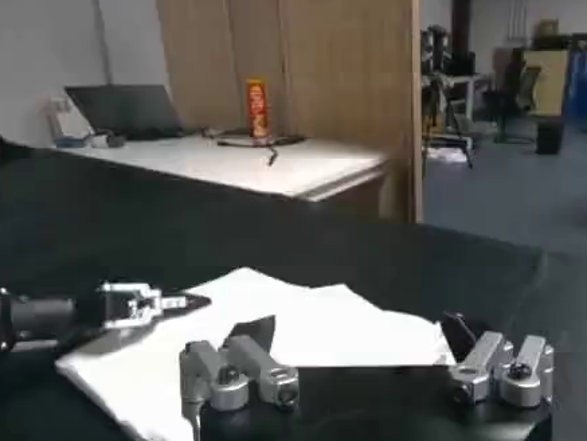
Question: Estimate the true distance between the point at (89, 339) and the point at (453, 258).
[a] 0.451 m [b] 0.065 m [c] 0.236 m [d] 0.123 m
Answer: a

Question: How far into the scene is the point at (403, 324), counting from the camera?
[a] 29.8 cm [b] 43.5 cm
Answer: b

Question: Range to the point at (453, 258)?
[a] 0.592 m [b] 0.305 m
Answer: a

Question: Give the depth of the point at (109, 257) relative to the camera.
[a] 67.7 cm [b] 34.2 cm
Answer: a

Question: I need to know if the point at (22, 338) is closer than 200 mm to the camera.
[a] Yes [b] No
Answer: b

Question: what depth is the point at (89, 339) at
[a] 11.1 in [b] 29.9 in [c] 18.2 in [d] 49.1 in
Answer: c

